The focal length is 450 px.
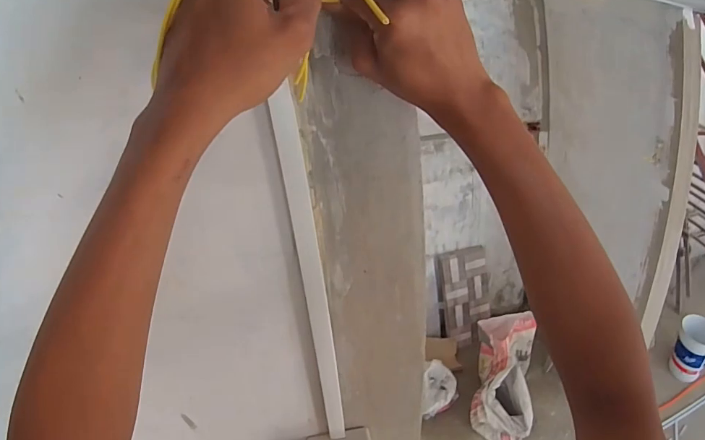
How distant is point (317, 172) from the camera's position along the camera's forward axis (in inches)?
14.35

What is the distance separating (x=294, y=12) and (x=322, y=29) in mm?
108

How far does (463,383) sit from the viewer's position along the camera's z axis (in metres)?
2.467

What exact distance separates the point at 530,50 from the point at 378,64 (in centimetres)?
253.1

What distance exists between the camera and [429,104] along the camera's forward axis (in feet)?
0.981

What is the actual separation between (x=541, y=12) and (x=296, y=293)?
8.668ft

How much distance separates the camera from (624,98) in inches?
69.44

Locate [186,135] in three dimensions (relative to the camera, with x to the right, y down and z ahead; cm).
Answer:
(-7.6, -4.1, 19.8)

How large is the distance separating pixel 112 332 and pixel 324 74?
24.1cm

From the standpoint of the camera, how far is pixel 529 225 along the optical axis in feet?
0.936

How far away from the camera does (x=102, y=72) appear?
29.2cm

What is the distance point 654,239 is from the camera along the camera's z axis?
176.2cm

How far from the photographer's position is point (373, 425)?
0.513 metres

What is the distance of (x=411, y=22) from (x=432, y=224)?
250.2 cm

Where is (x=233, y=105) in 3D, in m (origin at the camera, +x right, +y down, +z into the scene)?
(-0.056, -0.057, 0.209)

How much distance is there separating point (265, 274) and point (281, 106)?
0.151m

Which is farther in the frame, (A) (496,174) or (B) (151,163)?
(A) (496,174)

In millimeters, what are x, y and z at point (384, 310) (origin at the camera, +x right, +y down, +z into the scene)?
(33, 89, 438)

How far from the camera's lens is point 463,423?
2198 millimetres

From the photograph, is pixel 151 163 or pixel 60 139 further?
pixel 60 139
